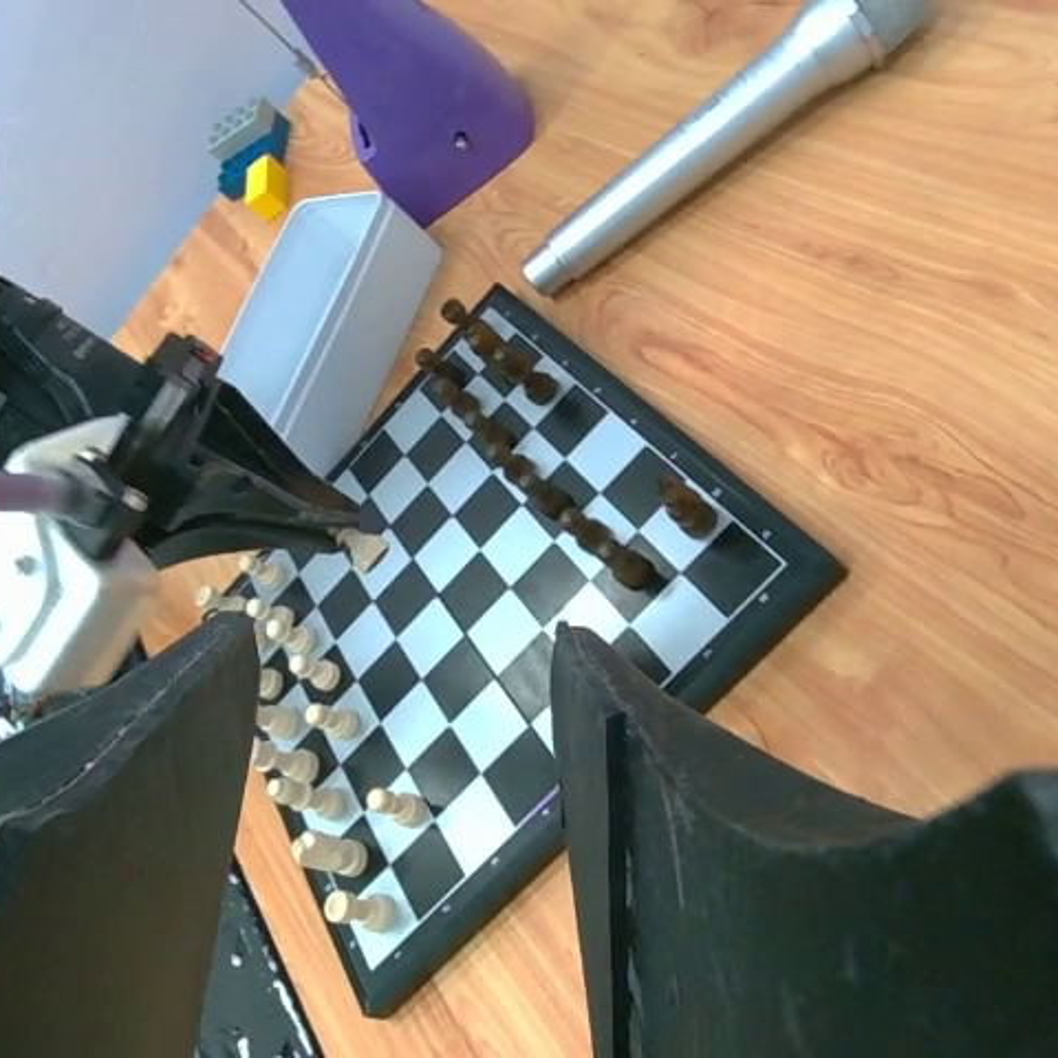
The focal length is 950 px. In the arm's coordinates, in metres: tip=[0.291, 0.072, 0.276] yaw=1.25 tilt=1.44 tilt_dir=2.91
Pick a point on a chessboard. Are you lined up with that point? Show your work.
Chessboard: at (430, 627)
Where the gripper would land if lowered straight down: (849, 882)
Error right in the picture ~ -0.175 m
Error up in the picture ~ 0.141 m
Picture right, in the arm's axes = (cos(yaw), sin(yaw)) = (cos(1.25), sin(1.25)) = (0.315, 0.949)
Picture up, in the arm's axes = (-sin(yaw), cos(yaw)) = (-0.949, 0.315)
Move = error right * picture right + error up * picture up = -0.175 * (0.315, 0.949) + 0.141 * (-0.949, 0.315) = (-0.189, -0.122) m
Goal = tip + move = (0.291, 0.072) + (-0.189, -0.122) = (0.102, -0.050) m
Length of the move = sqrt((-0.189)**2 + (-0.122)**2) = 0.225 m
Lined up (within 0.02 m)? 0.225 >= 0.02, so no
